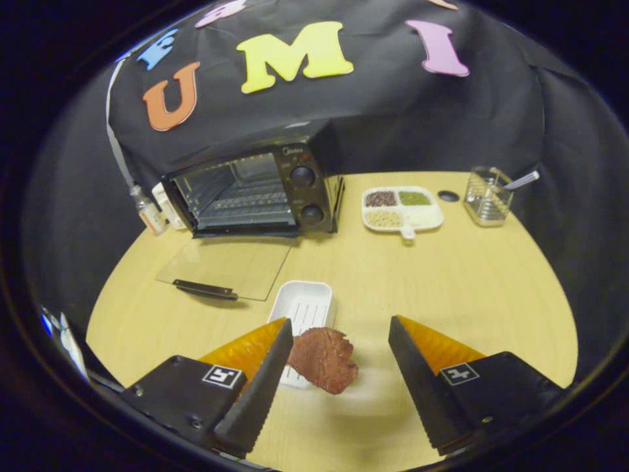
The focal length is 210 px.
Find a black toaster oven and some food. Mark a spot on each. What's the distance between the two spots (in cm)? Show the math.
Black toaster oven: at (260, 184), depth ≈ 49.6 cm
Food: at (383, 219), depth ≈ 37.7 cm
Gap in the image plane ≈ 30.5 cm
Depth gap = 49.6 − 37.7 = 11.9 cm
Distance = √(gap in the image plane² + depth gap²) = √(30.5² + 11.9²) = 32.7 cm
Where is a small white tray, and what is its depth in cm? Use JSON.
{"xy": [422, 217], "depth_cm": 36.9}
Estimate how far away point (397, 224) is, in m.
0.36
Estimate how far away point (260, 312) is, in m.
0.26
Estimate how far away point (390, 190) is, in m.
0.46
